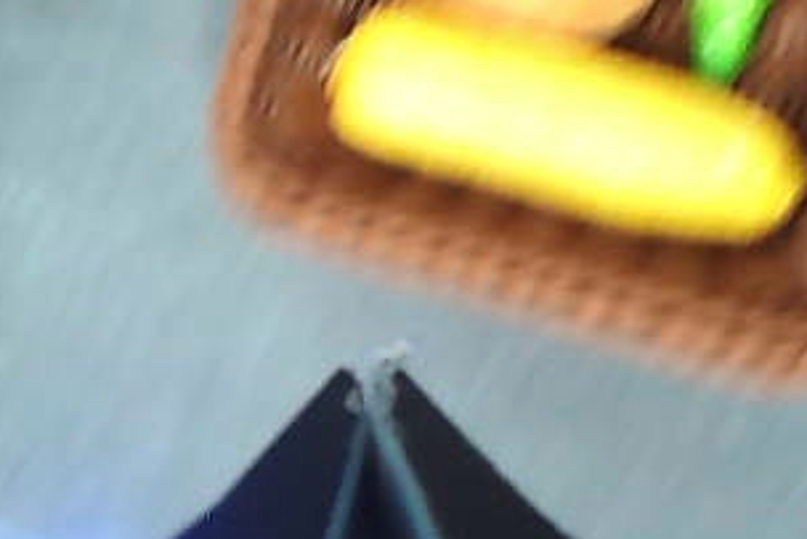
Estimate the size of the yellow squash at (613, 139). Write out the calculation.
Actual size ≈ 13.3 cm
Opposite edges: (338, 58), (799, 194)
Size in the image = √((799 − 338)² + (194 − 58)²) = 481 px
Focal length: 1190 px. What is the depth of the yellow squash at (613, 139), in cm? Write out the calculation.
Depth = focal length × actual size ÷ size in the image = 1190 × 13.3 ÷ 481 = 32.9 cm
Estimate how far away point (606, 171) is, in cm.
32.4
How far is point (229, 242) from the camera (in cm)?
40.6
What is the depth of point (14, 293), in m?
0.428
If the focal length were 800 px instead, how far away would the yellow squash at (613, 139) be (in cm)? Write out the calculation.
Depth = focal length × actual size ÷ size in the image = 800 × 13.3 ÷ 481 = 22.1 cm
